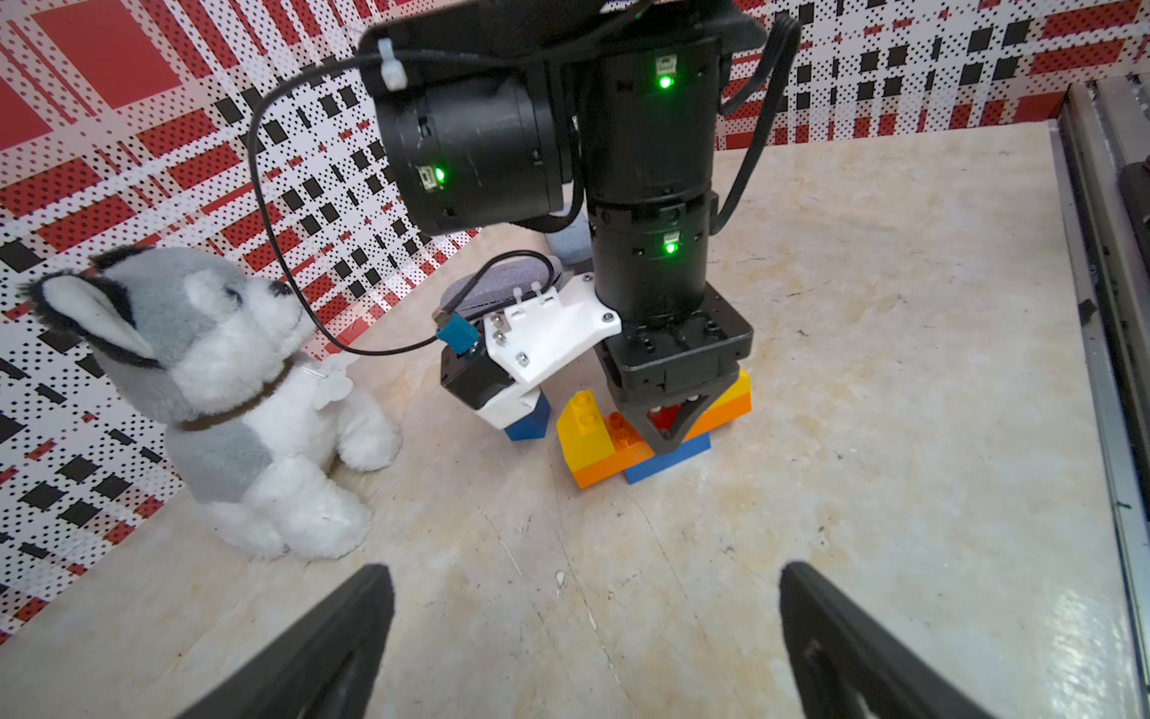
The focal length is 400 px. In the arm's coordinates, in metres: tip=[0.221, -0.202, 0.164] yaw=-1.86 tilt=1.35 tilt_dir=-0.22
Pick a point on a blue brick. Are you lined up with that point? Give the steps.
Blue brick: pixel (672, 456)
Where the gripper would land if lowered straight down: below the image
Error right in the image ≈ 0.020 m
Error up in the image ≈ 0.131 m
Image right, in the arm's axes = (cos(yaw), sin(yaw)) = (cos(-1.86), sin(-1.86)) = (-0.285, -0.958)
Image up, in the arm's axes = (-sin(yaw), cos(yaw)) = (0.958, -0.285)
Move = error right × image right + error up × image up = 0.020 × (-0.285, -0.958) + 0.131 × (0.958, -0.285) = (0.120, -0.056) m
Target = tip + move = (0.221, -0.202) + (0.120, -0.056) = (0.341, -0.258) m
Distance to move = √(0.120² + (-0.056)²) = 0.132 m
Lined up (within 0.02 m)? 0.132 ≥ 0.02, so no
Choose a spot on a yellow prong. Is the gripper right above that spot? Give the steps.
Yellow prong: pixel (581, 422)
Where the gripper would land if lowered straight down: below the image
Error right in the image ≈ -0.028 m
Error up in the image ≈ 0.127 m
Image right, in the arm's axes = (cos(yaw), sin(yaw)) = (cos(-1.86), sin(-1.86)) = (-0.285, -0.958)
Image up, in the arm's axes = (-sin(yaw), cos(yaw)) = (0.958, -0.285)
Move = error right × image right + error up × image up = -0.028 × (-0.285, -0.958) + 0.127 × (0.958, -0.285) = (0.130, -0.009) m
Target = tip + move = (0.221, -0.202) + (0.130, -0.009) = (0.351, -0.211) m
Distance to move = √(0.130² + (-0.009)²) = 0.130 m
Lined up (within 0.02 m)? 0.130 ≥ 0.02, so no
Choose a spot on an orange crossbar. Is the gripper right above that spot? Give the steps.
Orange crossbar: pixel (608, 456)
Where the gripper would land if lowered straight down: below the image
Error right in the image ≈ -0.017 m
Error up in the image ≈ 0.117 m
Image right, in the arm's axes = (cos(yaw), sin(yaw)) = (cos(-1.86), sin(-1.86)) = (-0.285, -0.958)
Image up, in the arm's axes = (-sin(yaw), cos(yaw)) = (0.958, -0.285)
Move = error right × image right + error up × image up = -0.017 × (-0.285, -0.958) + 0.117 × (0.958, -0.285) = (0.117, -0.017) m
Target = tip + move = (0.221, -0.202) + (0.117, -0.017) = (0.338, -0.219) m
Distance to move = √(0.117² + (-0.017)²) = 0.118 m
Lined up (within 0.02 m)? 0.118 ≥ 0.02, so no
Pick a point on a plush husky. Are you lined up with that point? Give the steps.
Plush husky: pixel (205, 385)
Where the gripper would land if lowered straight down: below the image
Error right in the image ≈ -0.250 m
Error up in the image ≈ 0.142 m
Image right, in the arm's axes = (cos(yaw), sin(yaw)) = (cos(-1.86), sin(-1.86)) = (-0.285, -0.958)
Image up, in the arm's axes = (-sin(yaw), cos(yaw)) = (0.958, -0.285)
Move = error right × image right + error up × image up = -0.250 × (-0.285, -0.958) + 0.142 × (0.958, -0.285) = (0.207, 0.199) m
Target = tip + move = (0.221, -0.202) + (0.207, 0.199) = (0.428, -0.003) m
Distance to move = √(0.207² + 0.199²) = 0.287 m
Lined up (within 0.02 m)? 0.287 ≥ 0.02, so no
